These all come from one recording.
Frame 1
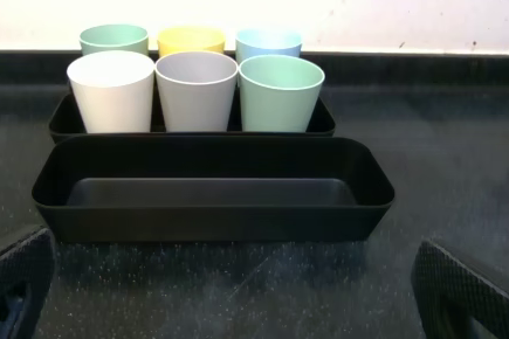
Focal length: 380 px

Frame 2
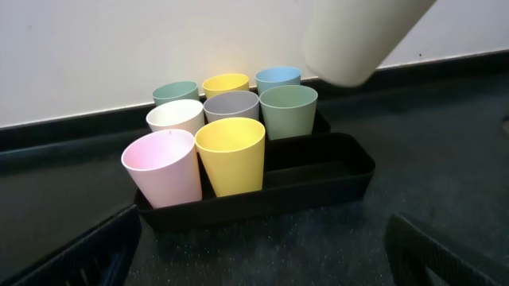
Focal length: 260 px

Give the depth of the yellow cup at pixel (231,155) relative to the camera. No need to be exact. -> 25 cm
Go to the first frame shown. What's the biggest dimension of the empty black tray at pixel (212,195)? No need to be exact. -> 28 cm
